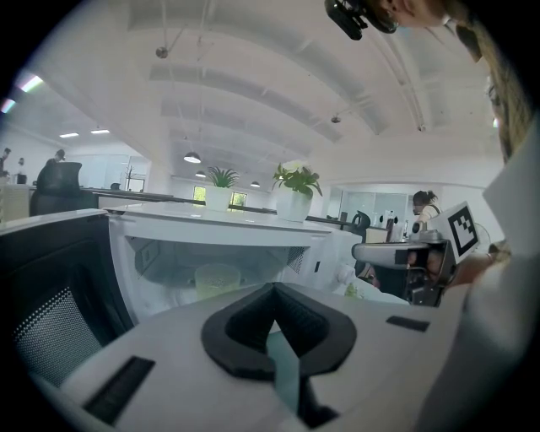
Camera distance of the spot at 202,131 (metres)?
3.23

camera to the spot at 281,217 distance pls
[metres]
0.30

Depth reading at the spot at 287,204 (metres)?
0.28

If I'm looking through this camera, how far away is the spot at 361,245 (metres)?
0.16

